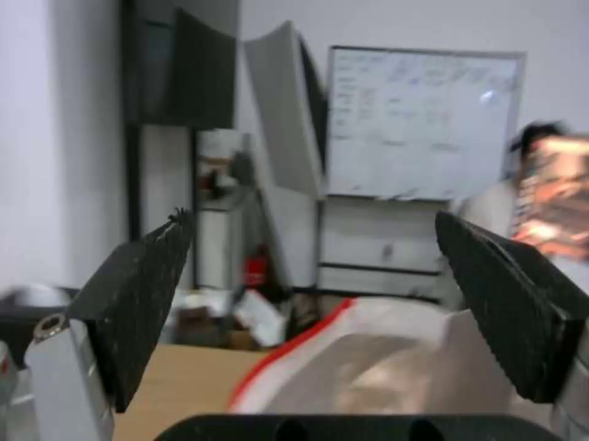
Q1. How much more depth does point (462,164) have than point (260,79)? Round it. Reply in plain English.
A1. About 1.0 meters.

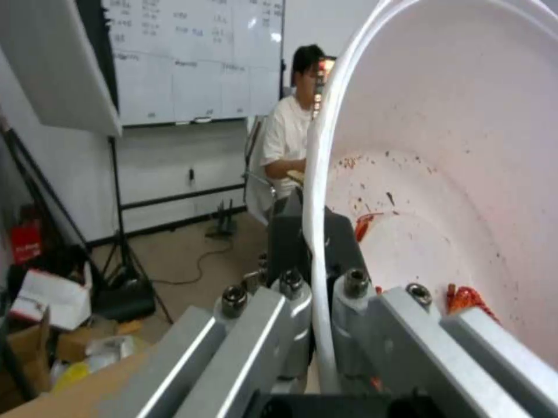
Q2. How much more depth does point (344,31) have than point (141,308)? Round it. Reply in plain English.
A2. About 1.7 meters.

